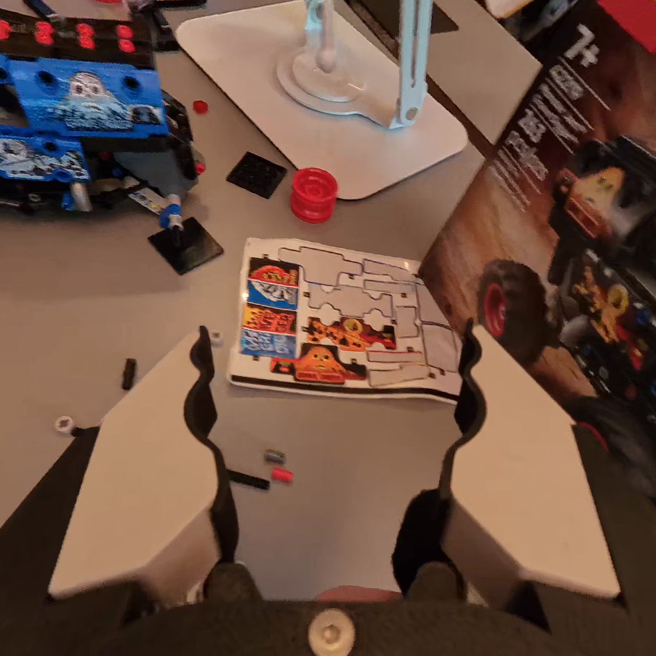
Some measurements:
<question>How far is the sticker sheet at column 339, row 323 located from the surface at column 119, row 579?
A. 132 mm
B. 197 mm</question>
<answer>B</answer>
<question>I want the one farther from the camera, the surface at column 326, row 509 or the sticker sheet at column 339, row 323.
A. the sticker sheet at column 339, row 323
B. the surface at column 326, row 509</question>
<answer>A</answer>
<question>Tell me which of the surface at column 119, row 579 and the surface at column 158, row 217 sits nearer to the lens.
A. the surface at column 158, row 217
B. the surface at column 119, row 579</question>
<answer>B</answer>
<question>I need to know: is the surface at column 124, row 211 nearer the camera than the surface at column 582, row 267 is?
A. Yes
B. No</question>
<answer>B</answer>
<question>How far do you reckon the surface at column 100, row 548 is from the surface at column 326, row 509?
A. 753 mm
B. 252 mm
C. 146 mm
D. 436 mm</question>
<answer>C</answer>
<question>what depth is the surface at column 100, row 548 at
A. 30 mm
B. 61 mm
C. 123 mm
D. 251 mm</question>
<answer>B</answer>
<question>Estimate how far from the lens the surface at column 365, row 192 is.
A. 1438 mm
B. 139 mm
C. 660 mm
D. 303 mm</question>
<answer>D</answer>
